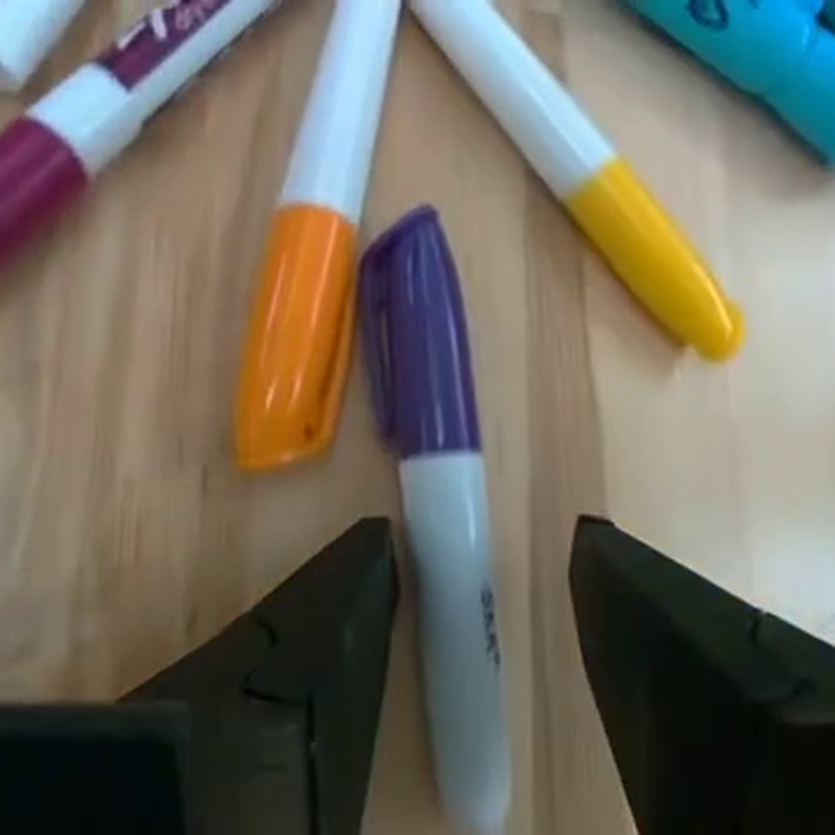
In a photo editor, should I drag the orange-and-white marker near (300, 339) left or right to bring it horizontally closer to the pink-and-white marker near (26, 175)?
Left
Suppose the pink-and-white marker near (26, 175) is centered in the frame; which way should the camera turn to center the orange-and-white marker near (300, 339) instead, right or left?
Right
